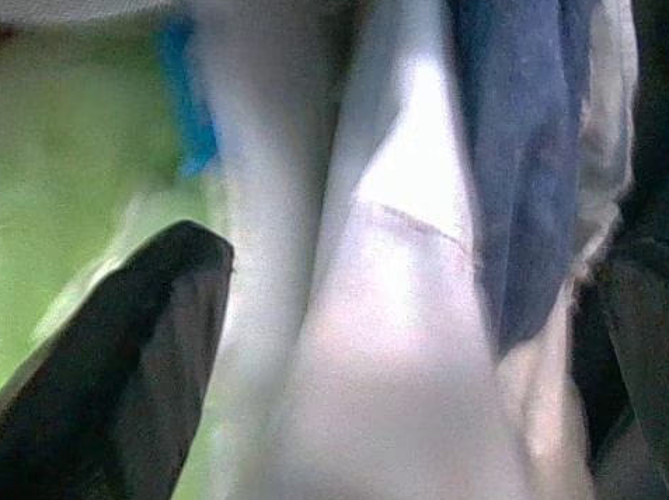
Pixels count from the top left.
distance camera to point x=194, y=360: 8.6 cm.
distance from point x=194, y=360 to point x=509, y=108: 8.3 cm.
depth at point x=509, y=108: 12.1 cm.
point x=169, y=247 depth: 8.7 cm.
